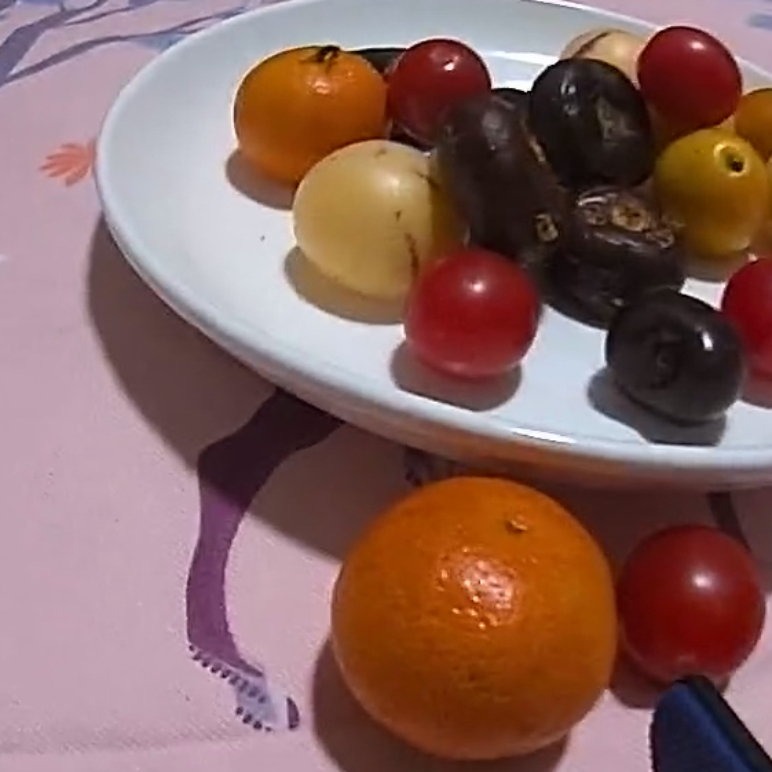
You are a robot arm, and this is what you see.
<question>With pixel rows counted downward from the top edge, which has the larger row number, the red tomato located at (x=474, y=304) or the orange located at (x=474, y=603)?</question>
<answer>the orange</answer>
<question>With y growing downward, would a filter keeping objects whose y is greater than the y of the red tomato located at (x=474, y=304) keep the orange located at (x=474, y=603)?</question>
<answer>yes</answer>
